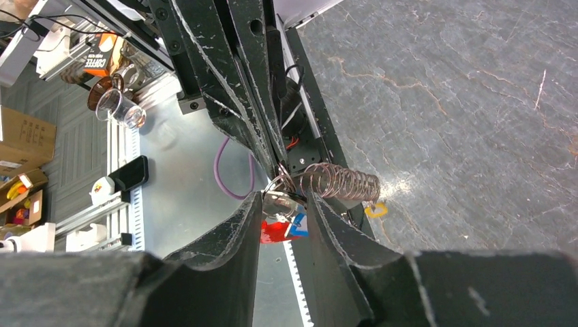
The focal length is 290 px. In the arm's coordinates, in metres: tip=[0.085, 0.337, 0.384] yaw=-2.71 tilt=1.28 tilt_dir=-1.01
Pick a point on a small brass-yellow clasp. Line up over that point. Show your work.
Small brass-yellow clasp: at (375, 209)
Going straight down, the gripper lands at: (290, 202)
Error right in the image ≈ -0.001 m
Error up in the image ≈ 0.068 m (measured in the arm's xy plane; from this camera angle, the point appears below the landing spot)
Image right, in the arm's axes = (cos(yaw), sin(yaw)) = (cos(-2.71), sin(-2.71)) = (-0.908, -0.418)
Image up, in the arm's axes = (-sin(yaw), cos(yaw)) = (0.418, -0.908)
Move = error right · image right + error up · image up = -0.001 · (-0.908, -0.418) + 0.068 · (0.418, -0.908) = (0.029, -0.061) m
Target = tip + move = (0.085, 0.337) + (0.029, -0.061) = (0.114, 0.276) m
Distance to move = √(0.029² + (-0.061)²) = 0.068 m
Lined up to begin with (within 0.02 m)? 0.068 ≥ 0.02, so no
